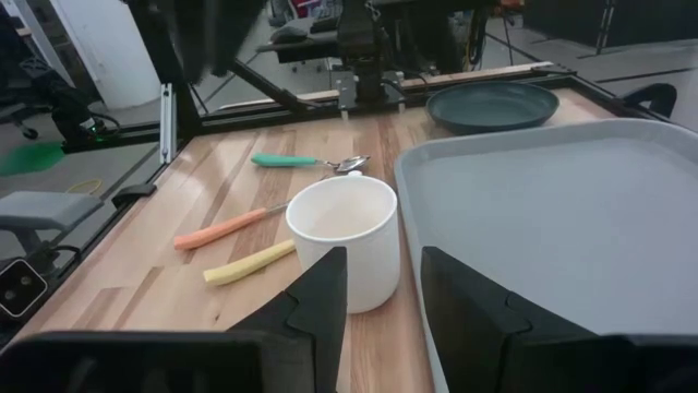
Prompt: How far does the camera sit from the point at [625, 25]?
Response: ~326.3 centimeters

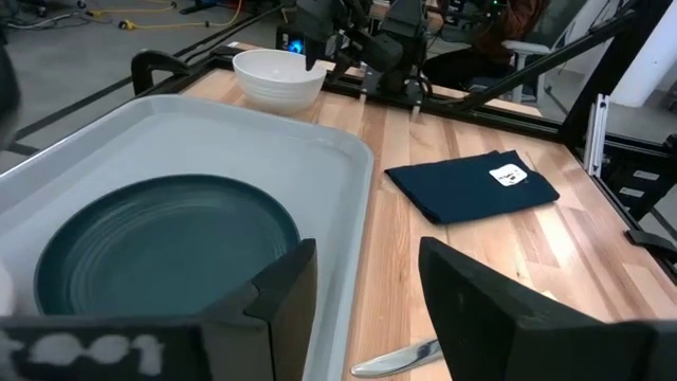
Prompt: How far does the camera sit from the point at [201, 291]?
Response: ~28.5 centimeters

